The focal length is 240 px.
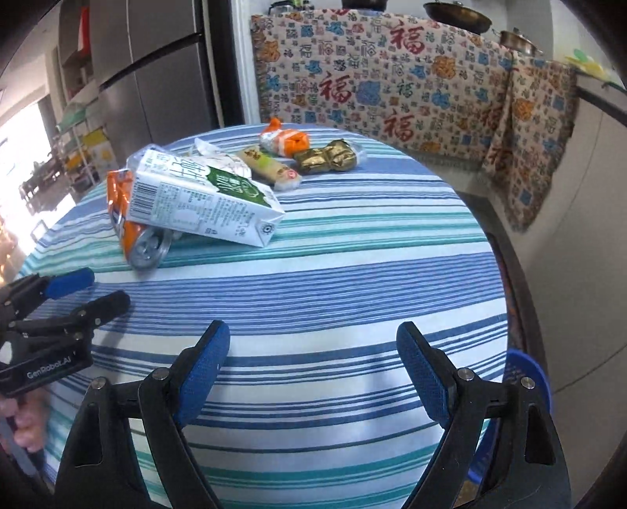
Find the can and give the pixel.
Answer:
(133,231)

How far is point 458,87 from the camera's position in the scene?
1.857 ft

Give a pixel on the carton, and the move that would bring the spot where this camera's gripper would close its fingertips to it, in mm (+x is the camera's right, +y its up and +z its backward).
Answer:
(204, 195), offset (-74, 80, -21)

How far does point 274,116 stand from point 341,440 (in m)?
1.002

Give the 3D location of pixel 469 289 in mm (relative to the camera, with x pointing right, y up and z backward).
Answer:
(130, -25, -165)

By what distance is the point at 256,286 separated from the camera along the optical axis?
173mm

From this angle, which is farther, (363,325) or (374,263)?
(374,263)

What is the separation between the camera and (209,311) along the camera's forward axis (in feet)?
0.519

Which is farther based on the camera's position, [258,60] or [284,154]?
[258,60]

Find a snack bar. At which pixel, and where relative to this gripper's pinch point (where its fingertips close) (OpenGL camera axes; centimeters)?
(270, 166), offset (-4.5, 13.8, -12.1)

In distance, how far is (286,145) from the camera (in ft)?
1.018

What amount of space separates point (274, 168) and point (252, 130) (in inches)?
9.97

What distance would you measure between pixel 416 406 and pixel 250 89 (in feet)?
3.280

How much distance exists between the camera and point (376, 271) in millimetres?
181

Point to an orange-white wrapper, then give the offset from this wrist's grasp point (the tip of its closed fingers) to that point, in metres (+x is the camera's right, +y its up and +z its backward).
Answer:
(282, 139), offset (-0.041, 0.205, -0.180)

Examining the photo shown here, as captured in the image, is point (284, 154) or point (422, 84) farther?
point (422, 84)

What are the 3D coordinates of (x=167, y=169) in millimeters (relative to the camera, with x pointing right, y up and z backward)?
(-95, 59, -131)

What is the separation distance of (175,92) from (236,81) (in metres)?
0.322

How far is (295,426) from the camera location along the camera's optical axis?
0.107m

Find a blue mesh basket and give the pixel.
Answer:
[523, 363]

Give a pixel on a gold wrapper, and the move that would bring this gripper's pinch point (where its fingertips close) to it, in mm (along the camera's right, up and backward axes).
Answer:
(325,156), offset (16, 164, -151)

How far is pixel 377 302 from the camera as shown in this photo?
0.162 metres

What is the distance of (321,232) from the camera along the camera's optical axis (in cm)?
21.2
